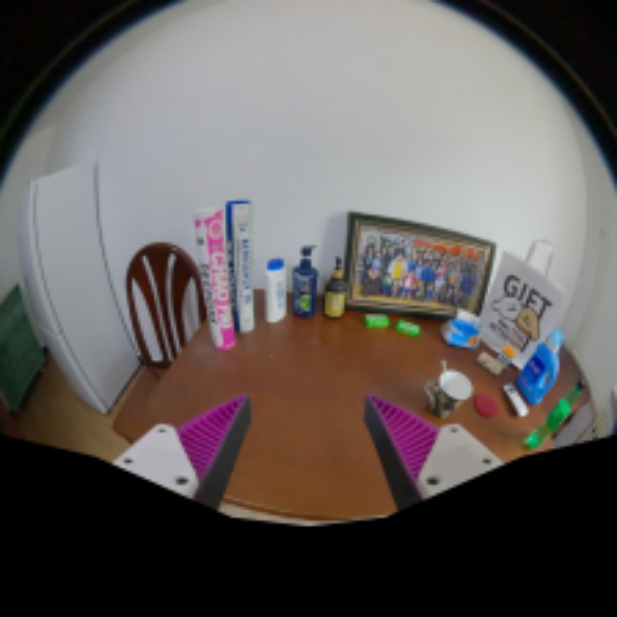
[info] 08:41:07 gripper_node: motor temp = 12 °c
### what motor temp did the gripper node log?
12 °c

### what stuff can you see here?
there's a table with bottles, tall boxes or tubes, a framed group photo, a mug, a gift bag and some small items, plus a chair and a white fridge-like cabinet nearby.

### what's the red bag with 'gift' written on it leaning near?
the gift bag is actually white or light grey, not red, and it's next to the framed picture.

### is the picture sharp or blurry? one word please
blurry

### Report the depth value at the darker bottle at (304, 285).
0.77 metres

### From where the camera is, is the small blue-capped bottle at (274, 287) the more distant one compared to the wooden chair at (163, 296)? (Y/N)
N

